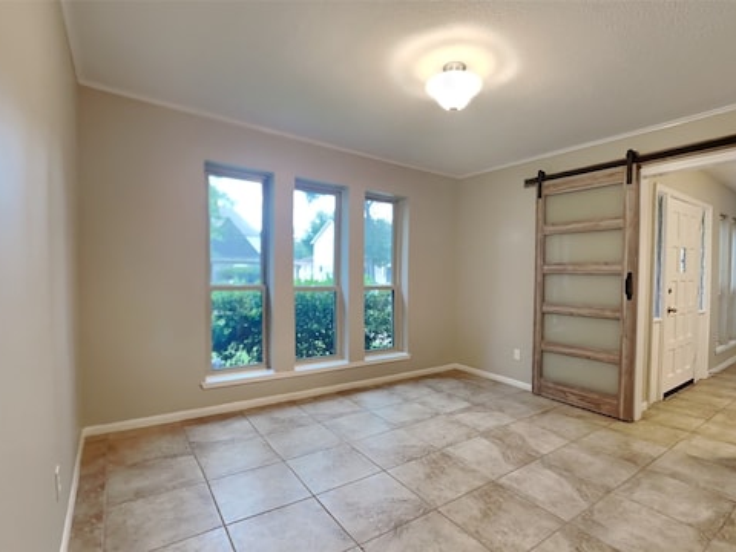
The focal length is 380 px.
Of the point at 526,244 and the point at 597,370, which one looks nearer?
the point at 597,370

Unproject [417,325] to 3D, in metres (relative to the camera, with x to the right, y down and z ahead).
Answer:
(0.65, 0.63, 4.77)

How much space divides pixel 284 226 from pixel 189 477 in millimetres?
2218

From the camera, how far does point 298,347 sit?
13.2 ft

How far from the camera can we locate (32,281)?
57.1 inches

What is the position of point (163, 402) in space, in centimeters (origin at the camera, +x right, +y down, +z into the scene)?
(-167, 104, 326)

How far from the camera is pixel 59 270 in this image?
2.03 meters

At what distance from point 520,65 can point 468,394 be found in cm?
308

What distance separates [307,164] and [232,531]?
3087 mm

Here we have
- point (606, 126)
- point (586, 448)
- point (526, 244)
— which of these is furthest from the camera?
point (526, 244)

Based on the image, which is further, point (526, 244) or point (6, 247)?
point (526, 244)

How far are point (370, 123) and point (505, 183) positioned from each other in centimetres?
196

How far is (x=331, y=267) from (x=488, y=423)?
7.43 ft

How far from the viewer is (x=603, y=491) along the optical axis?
7.12 ft

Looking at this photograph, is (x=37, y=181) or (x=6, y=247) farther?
(x=37, y=181)

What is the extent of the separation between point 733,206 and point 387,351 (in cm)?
563

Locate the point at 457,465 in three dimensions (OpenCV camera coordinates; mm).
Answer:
(612, 1271, 2511)

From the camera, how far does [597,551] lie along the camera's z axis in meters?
1.70

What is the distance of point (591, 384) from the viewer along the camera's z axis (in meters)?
3.59

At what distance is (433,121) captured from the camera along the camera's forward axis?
3274mm

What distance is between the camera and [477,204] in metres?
4.79

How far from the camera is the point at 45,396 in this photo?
159 centimetres

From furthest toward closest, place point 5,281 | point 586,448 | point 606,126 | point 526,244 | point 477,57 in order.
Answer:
point 526,244 → point 606,126 → point 586,448 → point 477,57 → point 5,281
